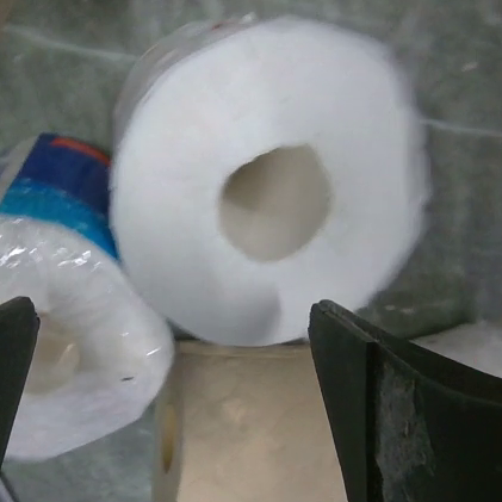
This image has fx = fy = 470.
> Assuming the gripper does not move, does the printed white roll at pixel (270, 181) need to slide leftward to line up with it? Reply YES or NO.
YES
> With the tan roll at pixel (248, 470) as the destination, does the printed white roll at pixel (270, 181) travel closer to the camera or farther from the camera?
farther
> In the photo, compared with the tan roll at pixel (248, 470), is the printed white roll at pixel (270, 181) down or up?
up
